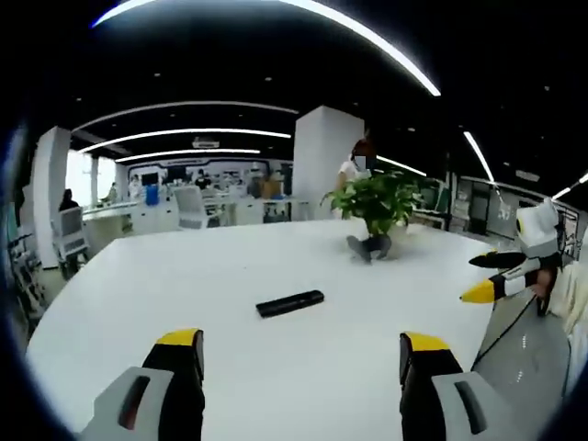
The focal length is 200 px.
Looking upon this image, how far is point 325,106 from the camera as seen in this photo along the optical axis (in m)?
2.53

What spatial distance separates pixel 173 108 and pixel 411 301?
12.702 feet

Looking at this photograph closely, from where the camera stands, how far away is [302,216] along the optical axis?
3220 mm

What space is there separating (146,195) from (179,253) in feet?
7.90

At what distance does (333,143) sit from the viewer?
2721 mm

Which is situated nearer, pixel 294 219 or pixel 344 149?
pixel 344 149

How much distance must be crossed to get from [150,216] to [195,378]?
8.143 feet

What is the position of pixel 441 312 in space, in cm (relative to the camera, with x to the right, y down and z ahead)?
(31.4, 17.7, 33.8)

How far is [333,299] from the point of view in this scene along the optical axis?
418 mm

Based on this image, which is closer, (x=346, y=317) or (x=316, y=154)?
(x=346, y=317)

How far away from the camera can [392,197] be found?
0.64 meters

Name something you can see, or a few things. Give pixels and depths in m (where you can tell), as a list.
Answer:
- remote control [290, 303]: 0.383 m
- white table [138, 303]

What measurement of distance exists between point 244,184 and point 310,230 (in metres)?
2.40

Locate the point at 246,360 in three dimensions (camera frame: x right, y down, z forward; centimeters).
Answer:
(-8.6, 18.7, 23.9)

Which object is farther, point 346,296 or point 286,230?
point 286,230

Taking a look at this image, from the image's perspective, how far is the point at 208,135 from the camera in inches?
153.92

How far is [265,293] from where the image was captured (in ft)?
1.41

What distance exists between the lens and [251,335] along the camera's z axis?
29.4cm
